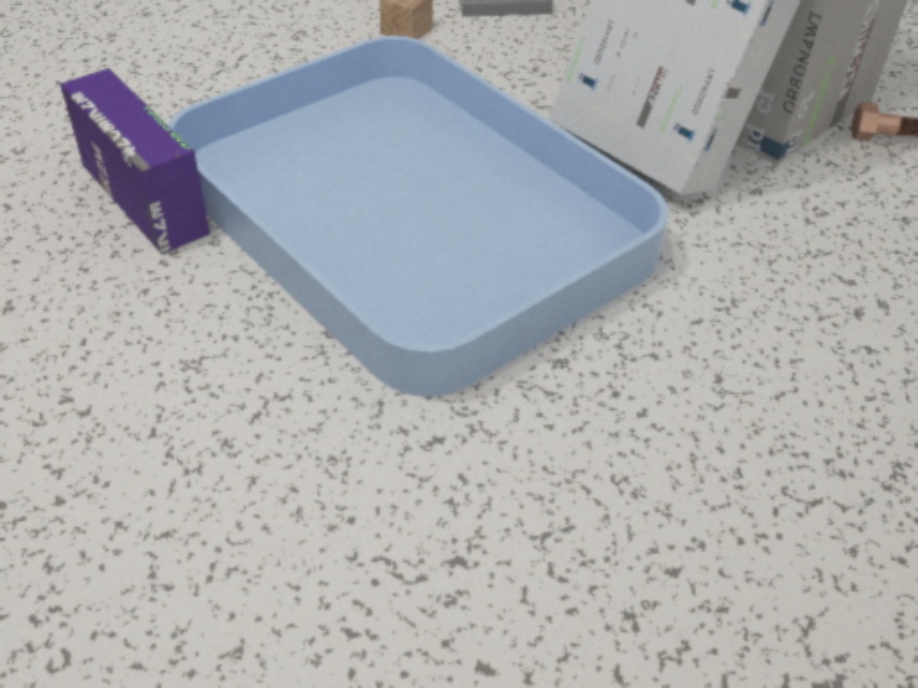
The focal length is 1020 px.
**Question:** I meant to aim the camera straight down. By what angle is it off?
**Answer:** 45 deg.

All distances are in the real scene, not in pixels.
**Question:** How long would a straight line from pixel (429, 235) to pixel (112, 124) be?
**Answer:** 16.3 centimetres.

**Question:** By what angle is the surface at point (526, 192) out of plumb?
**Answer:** 90 deg.

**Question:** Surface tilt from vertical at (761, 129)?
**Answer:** 0 deg.

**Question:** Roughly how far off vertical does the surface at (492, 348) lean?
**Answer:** 0 deg.

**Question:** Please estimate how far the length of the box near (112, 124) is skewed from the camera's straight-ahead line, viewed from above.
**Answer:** 40 deg.

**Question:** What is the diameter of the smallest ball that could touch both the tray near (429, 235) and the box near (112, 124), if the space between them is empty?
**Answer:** 0.6 centimetres.

